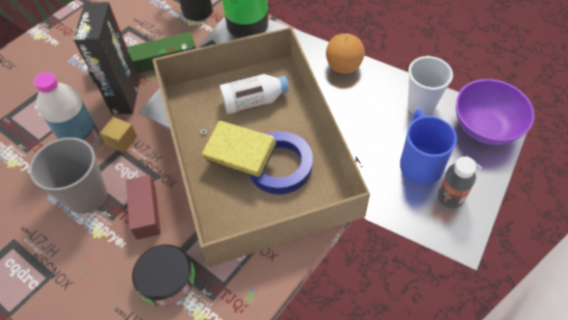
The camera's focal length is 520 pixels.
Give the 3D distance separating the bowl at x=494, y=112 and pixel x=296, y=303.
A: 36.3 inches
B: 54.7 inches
A
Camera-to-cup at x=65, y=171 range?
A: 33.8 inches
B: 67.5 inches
A
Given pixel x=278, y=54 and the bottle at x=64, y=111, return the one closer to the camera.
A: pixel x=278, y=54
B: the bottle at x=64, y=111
B
